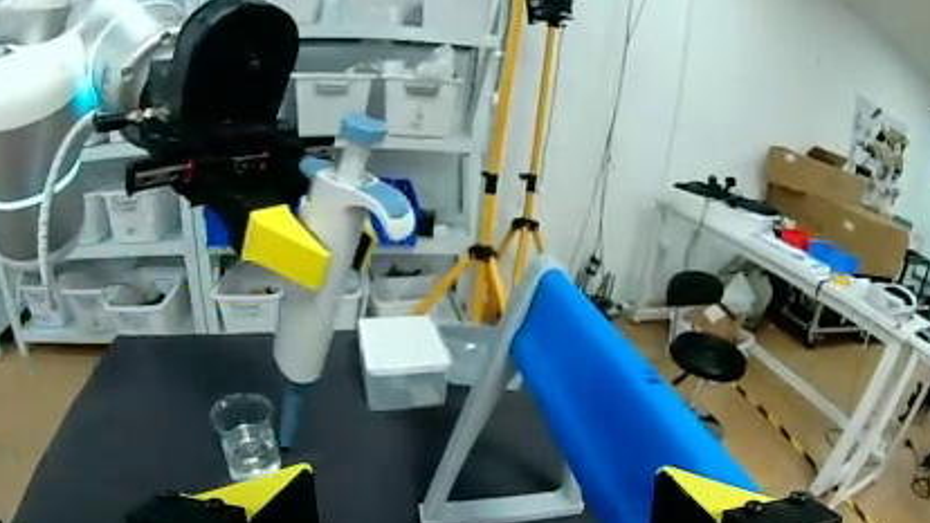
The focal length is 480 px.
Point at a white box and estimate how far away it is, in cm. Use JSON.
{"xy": [400, 349], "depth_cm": 59.1}
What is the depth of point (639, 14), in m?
2.169
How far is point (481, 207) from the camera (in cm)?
179.2
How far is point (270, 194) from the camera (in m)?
0.204
